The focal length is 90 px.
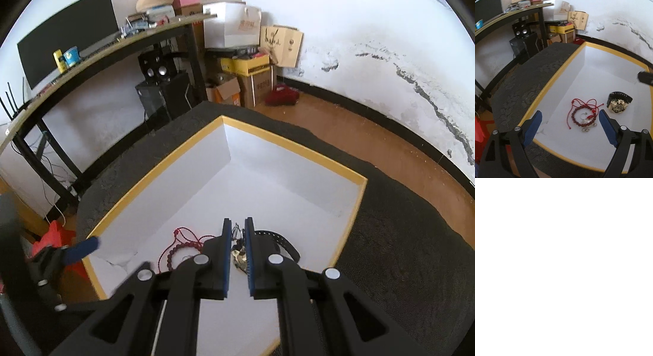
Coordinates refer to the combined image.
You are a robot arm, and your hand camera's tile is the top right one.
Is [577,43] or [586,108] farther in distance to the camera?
[577,43]

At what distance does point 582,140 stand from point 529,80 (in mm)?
277

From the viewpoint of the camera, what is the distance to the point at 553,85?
0.18 meters

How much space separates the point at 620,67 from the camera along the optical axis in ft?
0.82

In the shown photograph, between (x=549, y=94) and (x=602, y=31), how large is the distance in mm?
1549

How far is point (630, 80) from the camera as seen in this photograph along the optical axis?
0.26 meters

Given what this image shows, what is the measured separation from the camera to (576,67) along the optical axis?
262 mm

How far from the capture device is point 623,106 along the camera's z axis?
183 millimetres

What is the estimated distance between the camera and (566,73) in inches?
8.48

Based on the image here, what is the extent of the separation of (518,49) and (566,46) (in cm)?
77.3

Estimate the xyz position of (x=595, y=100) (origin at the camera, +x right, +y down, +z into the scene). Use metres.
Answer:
(0.094, 0.035, 0.241)

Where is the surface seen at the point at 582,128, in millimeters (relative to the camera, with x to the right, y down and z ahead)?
(48, 102, 202)

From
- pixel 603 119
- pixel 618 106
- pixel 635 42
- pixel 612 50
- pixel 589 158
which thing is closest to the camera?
pixel 603 119

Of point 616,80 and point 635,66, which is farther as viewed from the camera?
point 616,80

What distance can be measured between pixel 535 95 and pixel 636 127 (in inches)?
13.54

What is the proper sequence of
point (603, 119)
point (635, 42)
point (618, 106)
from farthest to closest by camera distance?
1. point (635, 42)
2. point (618, 106)
3. point (603, 119)

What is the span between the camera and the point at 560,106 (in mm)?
244

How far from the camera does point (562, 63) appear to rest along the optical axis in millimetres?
361

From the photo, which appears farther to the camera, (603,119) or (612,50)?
(612,50)

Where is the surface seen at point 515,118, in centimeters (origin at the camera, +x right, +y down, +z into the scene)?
(-15.6, 9.3, 23.1)

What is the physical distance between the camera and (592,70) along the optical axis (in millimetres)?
317

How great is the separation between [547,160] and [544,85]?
0.780 ft

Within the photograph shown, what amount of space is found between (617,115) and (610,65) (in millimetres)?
177
